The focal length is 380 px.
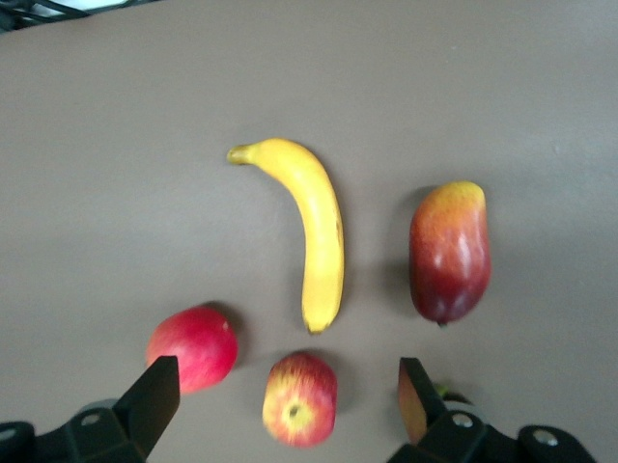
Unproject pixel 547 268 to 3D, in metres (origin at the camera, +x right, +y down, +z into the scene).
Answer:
(0.216, 0.030, 0.341)

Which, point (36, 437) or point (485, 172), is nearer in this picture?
point (36, 437)

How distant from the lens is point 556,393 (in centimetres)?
34.9

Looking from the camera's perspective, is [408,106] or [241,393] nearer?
[408,106]

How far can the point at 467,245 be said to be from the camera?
0.962 ft

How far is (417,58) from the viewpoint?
0.338 metres

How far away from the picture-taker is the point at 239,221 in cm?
37.0

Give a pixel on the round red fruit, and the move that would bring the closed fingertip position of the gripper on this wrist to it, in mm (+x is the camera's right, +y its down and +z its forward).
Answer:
(192,345), offset (-91, 31, 152)

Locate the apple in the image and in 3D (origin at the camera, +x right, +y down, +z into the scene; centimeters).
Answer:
(300,397), at (-1.0, 13.6, 31.3)

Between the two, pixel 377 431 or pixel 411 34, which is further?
pixel 377 431

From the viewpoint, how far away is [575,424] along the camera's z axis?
13.76 inches

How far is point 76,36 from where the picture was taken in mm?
373

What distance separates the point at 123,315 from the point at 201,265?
10.4 centimetres

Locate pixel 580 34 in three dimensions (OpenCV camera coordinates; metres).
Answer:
(0.233, -0.175, 0.322)

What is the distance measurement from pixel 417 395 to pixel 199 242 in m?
0.298

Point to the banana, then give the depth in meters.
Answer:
(311, 226), 0.324 meters

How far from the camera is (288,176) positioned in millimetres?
327

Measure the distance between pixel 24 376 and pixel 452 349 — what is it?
1.502ft

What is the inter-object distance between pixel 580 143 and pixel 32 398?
2.015 feet

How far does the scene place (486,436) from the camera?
100 mm
